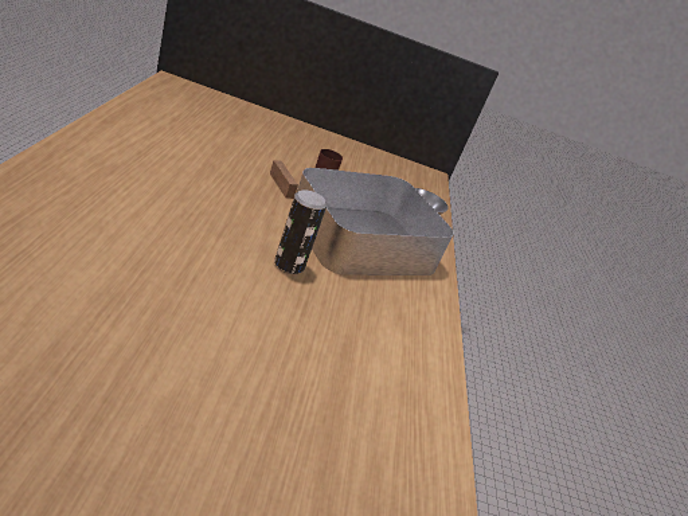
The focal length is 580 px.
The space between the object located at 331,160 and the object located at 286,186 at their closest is 0.111 metres.
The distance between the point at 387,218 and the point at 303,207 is 0.382 metres.
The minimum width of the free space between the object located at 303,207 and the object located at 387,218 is 0.037 metres.
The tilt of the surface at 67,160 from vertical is 90°.
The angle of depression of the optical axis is 31°.
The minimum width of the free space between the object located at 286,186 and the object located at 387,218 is 0.027 metres.
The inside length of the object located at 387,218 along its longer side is 0.247 metres.
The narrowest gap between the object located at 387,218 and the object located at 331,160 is 0.135 metres.
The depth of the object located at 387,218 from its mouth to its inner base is 0.085 metres.
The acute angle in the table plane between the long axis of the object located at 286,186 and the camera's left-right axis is 64°.
